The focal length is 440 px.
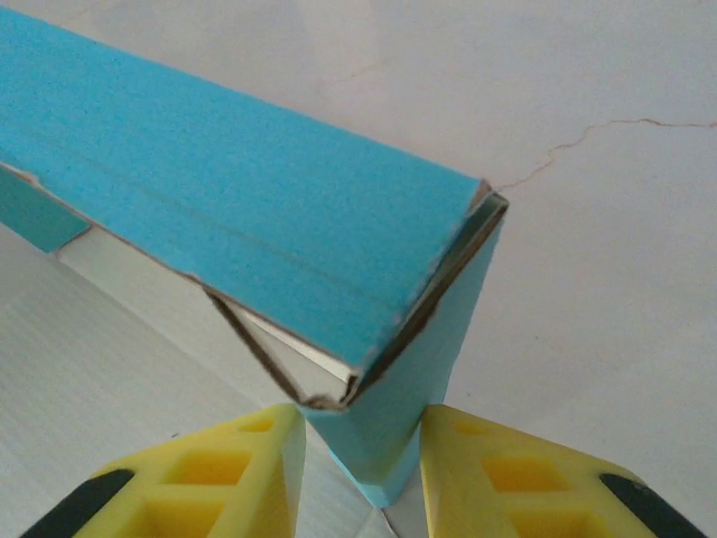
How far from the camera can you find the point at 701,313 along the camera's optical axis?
15.6 centimetres

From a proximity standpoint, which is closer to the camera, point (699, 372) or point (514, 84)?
point (699, 372)

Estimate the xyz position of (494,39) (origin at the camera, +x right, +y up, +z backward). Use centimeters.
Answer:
(8.0, 13.3, -25.3)

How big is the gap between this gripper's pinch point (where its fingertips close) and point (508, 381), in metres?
0.084

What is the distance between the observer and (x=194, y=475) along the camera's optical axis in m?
0.072

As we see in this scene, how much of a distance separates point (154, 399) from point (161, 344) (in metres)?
0.025

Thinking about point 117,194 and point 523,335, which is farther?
point 523,335

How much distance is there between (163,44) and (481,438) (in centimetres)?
36.7

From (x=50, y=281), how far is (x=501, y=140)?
24.5 cm

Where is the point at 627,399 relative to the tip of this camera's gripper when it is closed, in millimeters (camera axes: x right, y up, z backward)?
(91, -11, -54)

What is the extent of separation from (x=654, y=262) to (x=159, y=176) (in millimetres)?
179

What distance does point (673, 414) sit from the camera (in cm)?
14.3

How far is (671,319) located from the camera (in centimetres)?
15.7

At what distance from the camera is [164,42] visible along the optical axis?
333 mm

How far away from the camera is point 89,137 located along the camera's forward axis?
68mm

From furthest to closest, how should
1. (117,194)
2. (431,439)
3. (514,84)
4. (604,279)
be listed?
(514,84), (604,279), (431,439), (117,194)

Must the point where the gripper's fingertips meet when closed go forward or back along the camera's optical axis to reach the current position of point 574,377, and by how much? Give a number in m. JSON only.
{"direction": "forward", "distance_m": 0.061}

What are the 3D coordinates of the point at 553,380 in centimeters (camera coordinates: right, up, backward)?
(7.0, -4.0, -15.6)

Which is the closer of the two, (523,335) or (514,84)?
(523,335)

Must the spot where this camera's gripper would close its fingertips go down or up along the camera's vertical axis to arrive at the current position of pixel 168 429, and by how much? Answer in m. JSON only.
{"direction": "down", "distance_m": 0.032}

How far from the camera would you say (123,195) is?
61 millimetres

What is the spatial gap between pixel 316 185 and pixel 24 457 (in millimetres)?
205

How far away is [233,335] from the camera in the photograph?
19.2cm

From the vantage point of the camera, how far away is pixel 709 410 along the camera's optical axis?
5.55 inches

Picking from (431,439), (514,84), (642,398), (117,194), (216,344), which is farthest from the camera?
(514,84)

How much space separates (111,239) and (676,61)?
0.306 metres

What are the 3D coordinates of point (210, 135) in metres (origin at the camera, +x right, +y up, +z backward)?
(-0.022, 0.020, -0.067)
